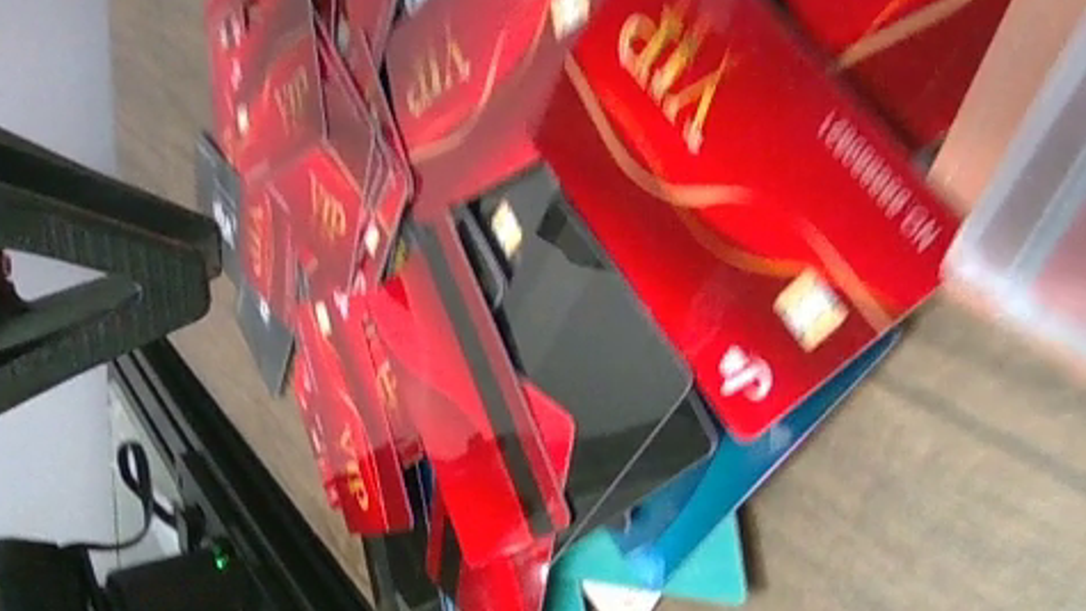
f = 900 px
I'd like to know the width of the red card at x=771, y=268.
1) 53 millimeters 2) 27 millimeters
1
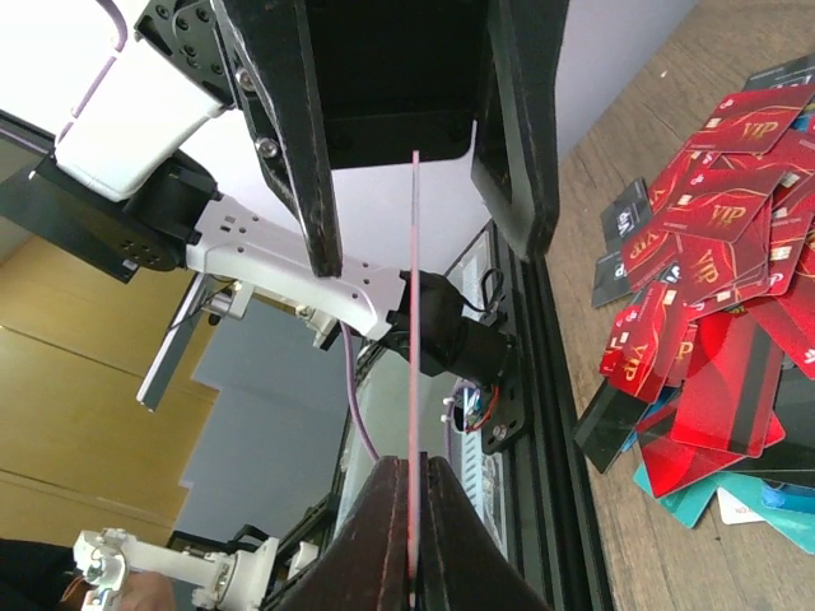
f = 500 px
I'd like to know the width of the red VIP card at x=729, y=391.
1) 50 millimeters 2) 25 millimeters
1
